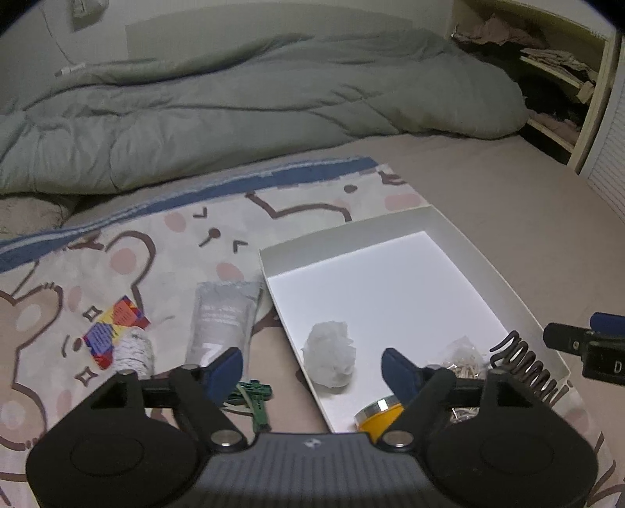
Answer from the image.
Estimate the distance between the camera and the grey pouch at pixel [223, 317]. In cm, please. 31.6 cm
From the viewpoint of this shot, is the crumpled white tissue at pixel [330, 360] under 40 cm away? yes
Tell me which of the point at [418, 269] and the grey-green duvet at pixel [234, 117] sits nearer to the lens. the point at [418, 269]
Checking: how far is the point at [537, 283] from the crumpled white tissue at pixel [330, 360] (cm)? 40.8 cm
